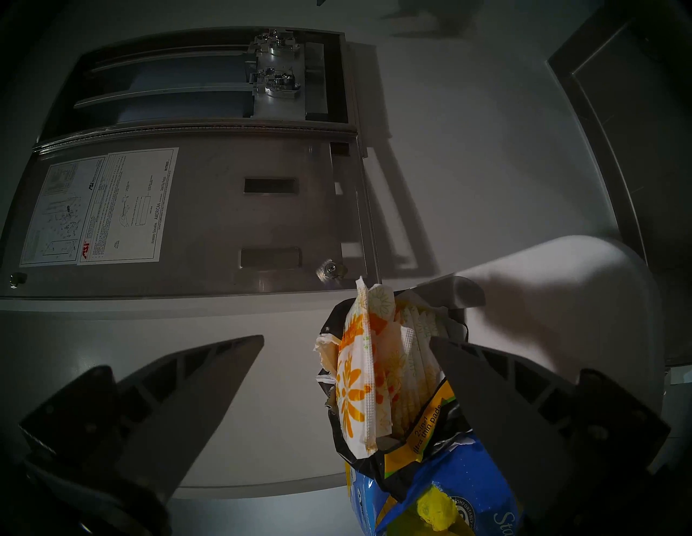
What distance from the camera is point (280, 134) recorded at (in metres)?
0.459

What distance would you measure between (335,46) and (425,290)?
580 millimetres

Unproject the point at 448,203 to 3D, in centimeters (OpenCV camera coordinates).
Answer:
(21.5, -13.7, 53.6)

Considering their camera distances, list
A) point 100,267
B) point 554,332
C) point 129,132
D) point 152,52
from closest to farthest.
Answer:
point 554,332, point 100,267, point 129,132, point 152,52

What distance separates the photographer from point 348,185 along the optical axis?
0.502m

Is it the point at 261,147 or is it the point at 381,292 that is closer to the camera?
the point at 381,292

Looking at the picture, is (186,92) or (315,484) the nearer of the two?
(186,92)

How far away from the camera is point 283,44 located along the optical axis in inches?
19.15

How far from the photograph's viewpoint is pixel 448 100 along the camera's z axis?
600mm

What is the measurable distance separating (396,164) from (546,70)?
0.843 metres

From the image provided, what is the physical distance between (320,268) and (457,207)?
338 millimetres

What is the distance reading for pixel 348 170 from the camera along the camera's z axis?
503mm

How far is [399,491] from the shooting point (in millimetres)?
148

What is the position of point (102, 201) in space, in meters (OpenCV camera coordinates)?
(-0.382, -0.107, 0.350)

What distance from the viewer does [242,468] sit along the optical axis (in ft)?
1.925

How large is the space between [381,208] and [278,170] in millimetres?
204

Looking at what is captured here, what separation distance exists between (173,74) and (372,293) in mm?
704

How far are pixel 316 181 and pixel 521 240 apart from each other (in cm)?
46.1

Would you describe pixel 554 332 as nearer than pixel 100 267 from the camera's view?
Yes

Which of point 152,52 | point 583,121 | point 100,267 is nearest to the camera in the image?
point 100,267

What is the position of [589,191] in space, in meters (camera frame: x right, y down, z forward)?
(0.716, -0.229, 0.648)

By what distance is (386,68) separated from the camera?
0.590 m

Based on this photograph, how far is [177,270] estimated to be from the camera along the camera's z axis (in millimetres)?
342
